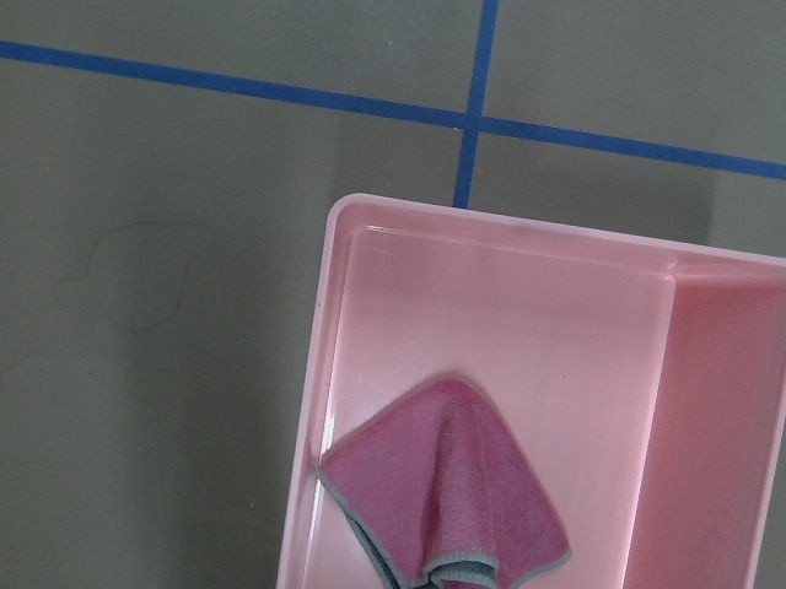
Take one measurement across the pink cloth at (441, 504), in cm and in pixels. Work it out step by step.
True size ≈ 12.2 cm
Endpoints: (366, 550), (522, 455)
Apparent size = √((522 − 366)² + (550 − 455)²) = 183 px
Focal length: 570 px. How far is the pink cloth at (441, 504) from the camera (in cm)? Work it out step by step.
Depth = focal length × true size / apparent size = 570 × 12.2 / 183 = 38.0 cm
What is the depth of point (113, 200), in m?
0.358
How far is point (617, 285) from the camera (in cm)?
37.9
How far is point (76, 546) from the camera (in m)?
0.373
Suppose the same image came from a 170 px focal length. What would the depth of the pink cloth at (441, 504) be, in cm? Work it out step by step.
Depth = focal length × true size / apparent size = 170 × 12.2 / 183 = 11.3 cm
